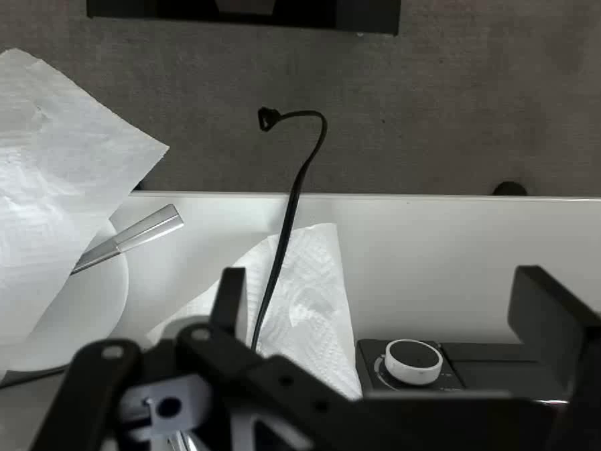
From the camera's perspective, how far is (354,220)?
41.9cm

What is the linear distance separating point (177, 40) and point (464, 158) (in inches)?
29.31

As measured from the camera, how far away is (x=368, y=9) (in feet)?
3.143

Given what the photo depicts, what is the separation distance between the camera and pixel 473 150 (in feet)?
4.082

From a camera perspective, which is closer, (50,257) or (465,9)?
(50,257)

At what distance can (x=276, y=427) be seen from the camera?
83mm

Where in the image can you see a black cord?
[291,210]

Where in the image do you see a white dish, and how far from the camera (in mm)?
[86,307], 403 mm

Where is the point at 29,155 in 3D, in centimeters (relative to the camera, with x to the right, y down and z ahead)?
(-18.3, -4.7, 32.8)

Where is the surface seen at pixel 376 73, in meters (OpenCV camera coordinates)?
(0.177, -0.358, 1.170)

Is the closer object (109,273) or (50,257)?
(50,257)

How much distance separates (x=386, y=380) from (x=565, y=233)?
211 millimetres

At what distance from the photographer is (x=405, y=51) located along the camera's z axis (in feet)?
3.818

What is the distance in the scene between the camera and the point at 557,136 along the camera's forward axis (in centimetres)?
125.5

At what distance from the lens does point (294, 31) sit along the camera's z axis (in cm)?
112.7

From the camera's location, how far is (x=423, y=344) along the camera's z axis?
0.389 meters

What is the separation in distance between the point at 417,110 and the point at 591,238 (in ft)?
2.676

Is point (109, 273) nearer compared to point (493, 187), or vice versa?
point (109, 273)

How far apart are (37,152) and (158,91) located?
0.852 metres
